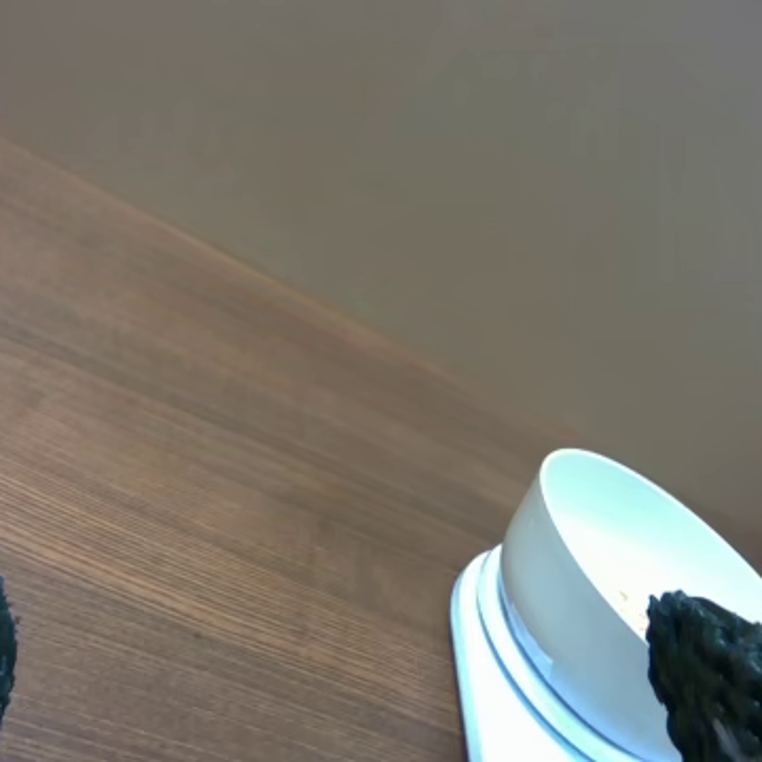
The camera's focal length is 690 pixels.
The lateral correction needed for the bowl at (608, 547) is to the right.
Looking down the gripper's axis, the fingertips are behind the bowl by 24.9 centimeters.
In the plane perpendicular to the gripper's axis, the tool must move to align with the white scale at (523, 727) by 8.0 centimeters to the right and 20.5 centimeters down.
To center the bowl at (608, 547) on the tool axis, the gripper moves 15.3 centimeters to the right and 19.2 centimeters down.
